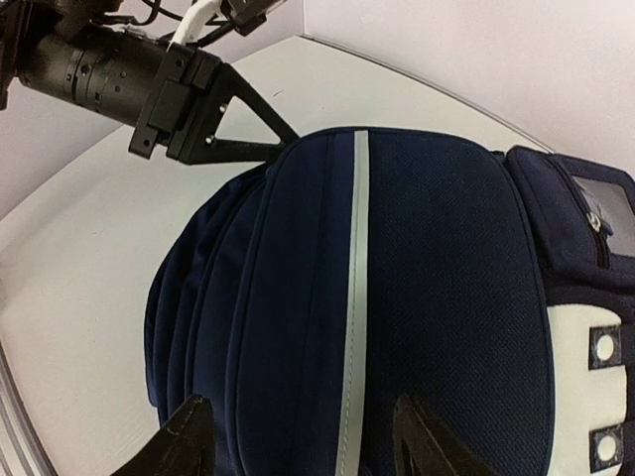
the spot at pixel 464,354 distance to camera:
6 inches
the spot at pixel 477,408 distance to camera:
5 inches
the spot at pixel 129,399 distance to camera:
10 inches
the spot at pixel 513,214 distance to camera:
7 inches
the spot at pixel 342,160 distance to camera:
8 inches
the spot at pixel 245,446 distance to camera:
5 inches
